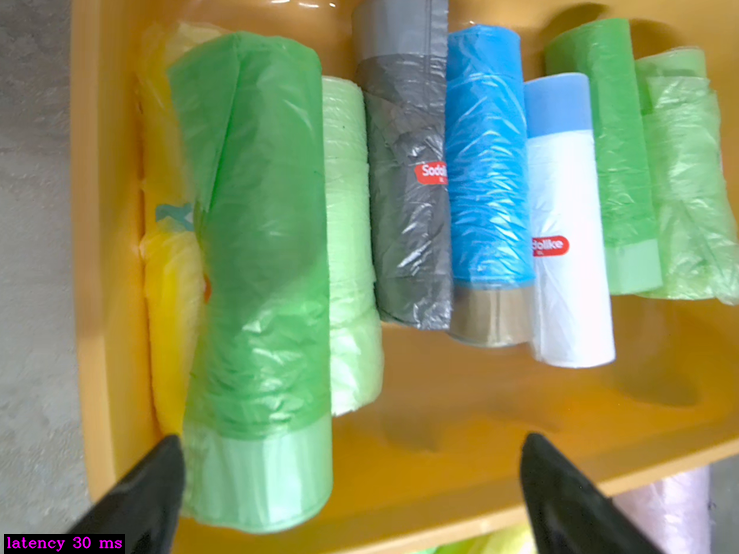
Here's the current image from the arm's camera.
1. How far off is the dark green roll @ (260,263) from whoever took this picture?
0.125 meters
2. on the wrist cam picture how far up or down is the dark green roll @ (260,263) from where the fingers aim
Up 0.022 meters
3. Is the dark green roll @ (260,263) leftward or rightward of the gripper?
Left
